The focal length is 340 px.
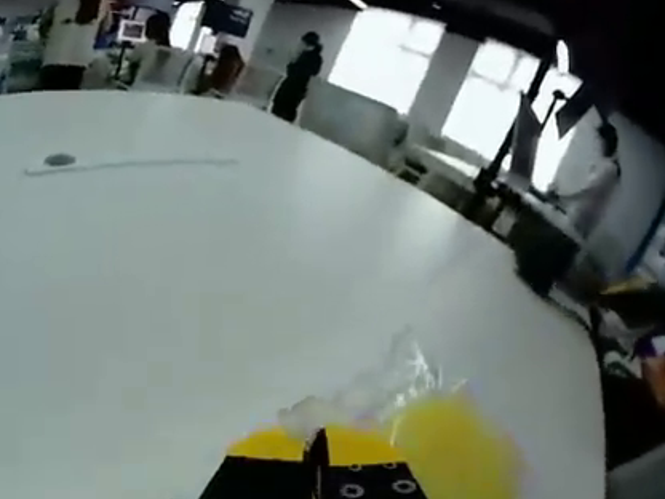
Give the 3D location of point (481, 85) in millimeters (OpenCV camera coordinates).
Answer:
(2066, -2269, 3946)

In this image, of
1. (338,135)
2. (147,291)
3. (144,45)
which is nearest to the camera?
(147,291)

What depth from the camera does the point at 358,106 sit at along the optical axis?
1408mm

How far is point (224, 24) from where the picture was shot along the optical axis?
2.750 m

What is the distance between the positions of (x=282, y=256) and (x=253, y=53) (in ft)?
22.528

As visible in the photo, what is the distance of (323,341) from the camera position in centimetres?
21.1

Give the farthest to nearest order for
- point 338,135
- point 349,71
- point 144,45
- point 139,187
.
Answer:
1. point 349,71
2. point 144,45
3. point 338,135
4. point 139,187

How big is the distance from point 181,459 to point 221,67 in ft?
10.874

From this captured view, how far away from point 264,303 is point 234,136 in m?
0.455

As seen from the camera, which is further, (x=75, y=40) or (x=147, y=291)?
(x=75, y=40)

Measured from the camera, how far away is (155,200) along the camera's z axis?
0.285 metres

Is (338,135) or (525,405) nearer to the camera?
(525,405)

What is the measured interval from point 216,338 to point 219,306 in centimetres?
2.9

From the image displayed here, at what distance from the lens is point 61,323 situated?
5.33 inches

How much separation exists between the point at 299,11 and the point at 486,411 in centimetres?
668.4

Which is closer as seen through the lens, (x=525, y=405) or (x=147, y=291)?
(x=147, y=291)

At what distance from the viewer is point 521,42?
10.906 feet

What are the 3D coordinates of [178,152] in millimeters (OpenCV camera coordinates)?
(-207, -134, 413)

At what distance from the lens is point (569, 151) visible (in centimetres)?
326.0

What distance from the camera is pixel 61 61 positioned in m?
1.455

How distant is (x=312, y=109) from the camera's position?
4.389 ft

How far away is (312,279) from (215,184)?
7.01 inches

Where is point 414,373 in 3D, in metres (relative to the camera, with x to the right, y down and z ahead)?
(0.056, 0.083, 0.213)
